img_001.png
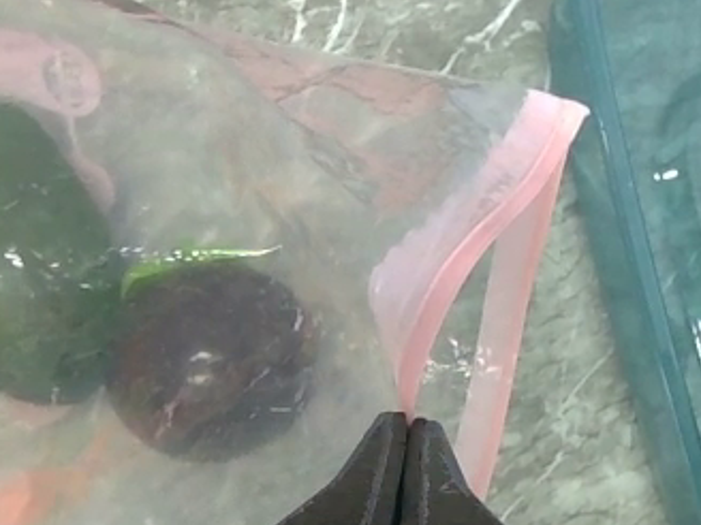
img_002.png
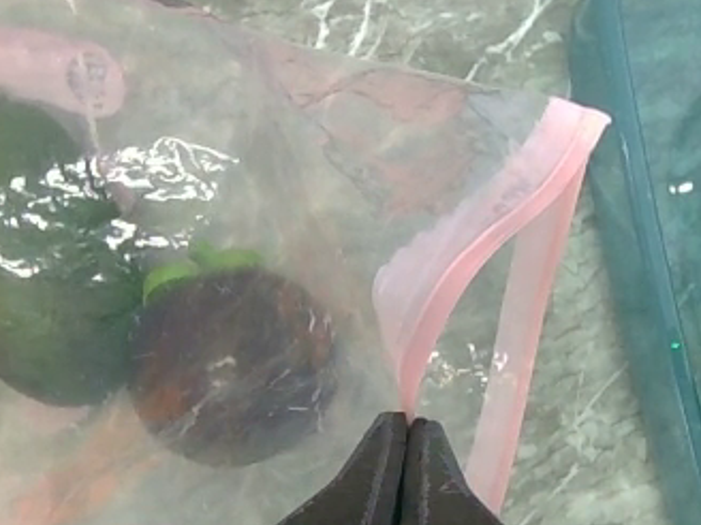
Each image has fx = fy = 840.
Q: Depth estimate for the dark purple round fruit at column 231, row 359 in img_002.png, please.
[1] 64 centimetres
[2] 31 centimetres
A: 2
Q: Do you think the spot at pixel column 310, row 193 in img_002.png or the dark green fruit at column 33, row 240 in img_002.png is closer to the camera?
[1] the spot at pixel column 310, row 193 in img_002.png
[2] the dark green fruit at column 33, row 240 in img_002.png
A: 2
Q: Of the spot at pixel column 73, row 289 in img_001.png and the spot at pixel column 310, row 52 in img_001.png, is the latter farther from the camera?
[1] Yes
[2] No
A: 1
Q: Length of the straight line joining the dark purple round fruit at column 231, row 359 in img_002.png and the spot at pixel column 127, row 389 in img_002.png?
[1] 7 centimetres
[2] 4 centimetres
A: 2
